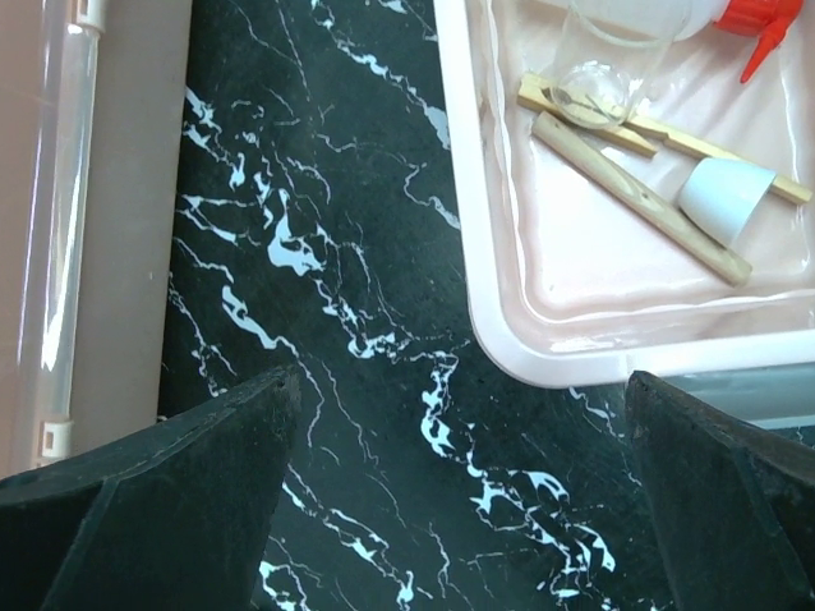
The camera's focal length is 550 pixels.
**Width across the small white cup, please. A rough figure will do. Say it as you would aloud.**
Four centimetres

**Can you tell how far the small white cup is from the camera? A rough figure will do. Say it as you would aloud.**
Twenty-nine centimetres

